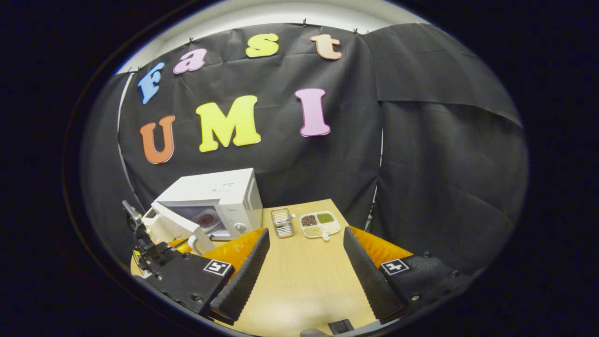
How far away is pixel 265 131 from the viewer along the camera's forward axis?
0.767 meters

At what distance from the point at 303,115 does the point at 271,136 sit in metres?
0.220

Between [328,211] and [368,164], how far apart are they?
1.548 ft

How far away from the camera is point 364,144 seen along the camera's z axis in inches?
33.57

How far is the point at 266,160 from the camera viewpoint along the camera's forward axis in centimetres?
81.7

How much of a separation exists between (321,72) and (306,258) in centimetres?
103.7

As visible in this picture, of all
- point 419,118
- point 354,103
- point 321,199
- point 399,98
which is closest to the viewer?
point 419,118

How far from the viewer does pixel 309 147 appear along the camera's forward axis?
833mm

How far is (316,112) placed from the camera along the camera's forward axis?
765mm

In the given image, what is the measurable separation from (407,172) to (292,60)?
0.991 meters

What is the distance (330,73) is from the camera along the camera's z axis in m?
0.681

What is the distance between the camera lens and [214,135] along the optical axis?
71.9 centimetres

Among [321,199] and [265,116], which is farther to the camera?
[321,199]

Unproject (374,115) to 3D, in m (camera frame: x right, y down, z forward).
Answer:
(0.458, -0.405, 0.800)

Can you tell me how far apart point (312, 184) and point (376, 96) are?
78.1cm

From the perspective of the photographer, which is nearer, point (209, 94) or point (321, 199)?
point (209, 94)

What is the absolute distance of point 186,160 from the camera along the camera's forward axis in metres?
0.686

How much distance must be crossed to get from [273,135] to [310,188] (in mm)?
424

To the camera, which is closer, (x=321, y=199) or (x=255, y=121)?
(x=255, y=121)

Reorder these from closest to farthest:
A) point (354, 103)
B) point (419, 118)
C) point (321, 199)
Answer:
1. point (419, 118)
2. point (354, 103)
3. point (321, 199)

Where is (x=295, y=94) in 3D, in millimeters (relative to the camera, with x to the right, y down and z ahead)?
(-32, -484, 718)

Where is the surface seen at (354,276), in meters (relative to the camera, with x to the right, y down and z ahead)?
(0.165, 0.365, 0.334)

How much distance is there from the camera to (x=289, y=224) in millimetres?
603
